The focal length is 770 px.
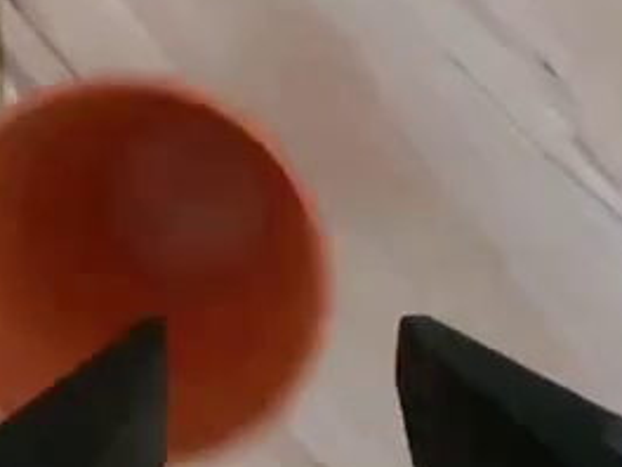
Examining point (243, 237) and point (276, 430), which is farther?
point (276, 430)

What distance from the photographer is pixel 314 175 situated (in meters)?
0.24

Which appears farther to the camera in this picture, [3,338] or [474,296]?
[474,296]

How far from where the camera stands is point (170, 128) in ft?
0.68

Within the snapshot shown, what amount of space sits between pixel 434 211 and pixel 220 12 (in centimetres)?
9.0

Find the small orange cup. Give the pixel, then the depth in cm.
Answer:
(123, 244), 21.5 cm

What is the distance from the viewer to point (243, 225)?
0.22 m

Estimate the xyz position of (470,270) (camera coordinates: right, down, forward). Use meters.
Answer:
(0.049, 0.011, 0.250)

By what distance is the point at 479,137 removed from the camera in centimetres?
24.1

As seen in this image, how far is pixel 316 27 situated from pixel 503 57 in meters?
0.06

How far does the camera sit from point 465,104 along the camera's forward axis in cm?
23.9

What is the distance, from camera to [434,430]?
94 mm

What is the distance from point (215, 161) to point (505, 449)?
14.8cm

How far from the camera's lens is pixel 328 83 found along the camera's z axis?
0.23 meters

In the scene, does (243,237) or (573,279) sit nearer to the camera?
(243,237)

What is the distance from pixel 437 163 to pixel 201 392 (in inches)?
4.43

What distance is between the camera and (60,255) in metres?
0.18

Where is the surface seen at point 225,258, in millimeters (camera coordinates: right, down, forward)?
(-25, 7, 220)
